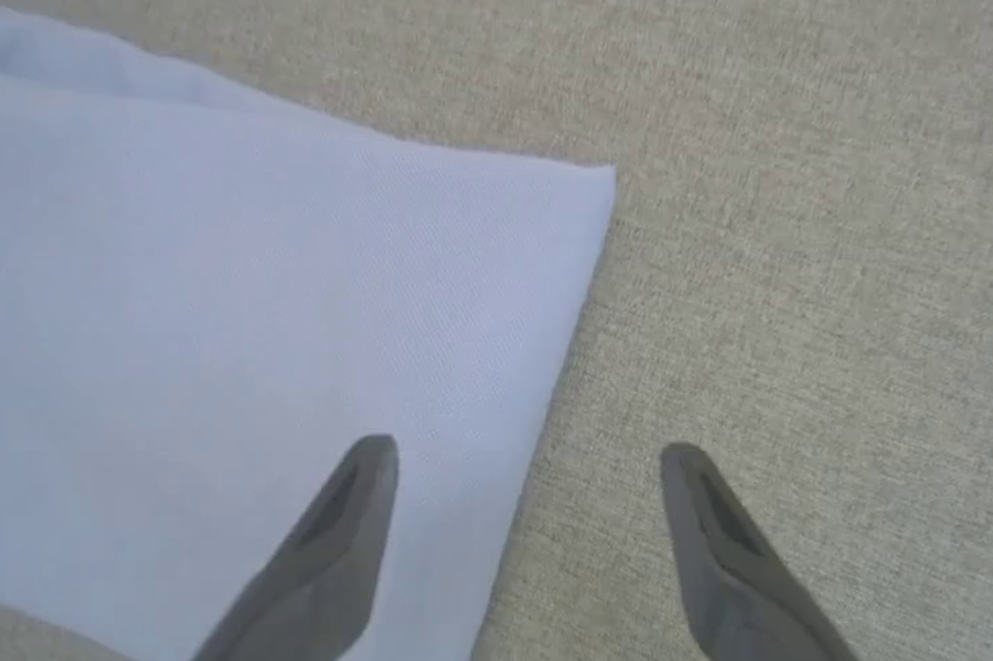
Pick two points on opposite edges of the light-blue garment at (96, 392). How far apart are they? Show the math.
Real size: about 15.6 cm
Edge pixels: (30, 612), (195, 66)
Size in the image = sqrt((195 - 30)^2 + (612 - 66)^2) = 570 px
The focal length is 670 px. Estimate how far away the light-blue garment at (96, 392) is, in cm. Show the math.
Depth = focal length * real size / size in the image = 670 * 15.6 / 570 = 18.3 cm
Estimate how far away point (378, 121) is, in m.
0.190
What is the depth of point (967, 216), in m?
0.162
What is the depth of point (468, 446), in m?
0.156
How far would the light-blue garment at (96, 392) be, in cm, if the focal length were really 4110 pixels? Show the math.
Depth = focal length * real size / size in the image = 4110 * 15.6 / 570 = 112.5 cm
